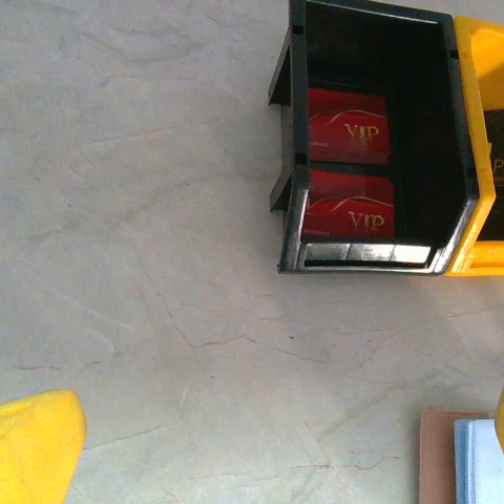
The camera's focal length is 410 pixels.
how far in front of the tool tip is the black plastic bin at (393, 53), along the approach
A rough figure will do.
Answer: 28 centimeters
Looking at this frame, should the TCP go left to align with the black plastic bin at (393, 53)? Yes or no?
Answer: No
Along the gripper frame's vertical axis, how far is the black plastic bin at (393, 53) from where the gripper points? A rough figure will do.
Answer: 7 centimeters up
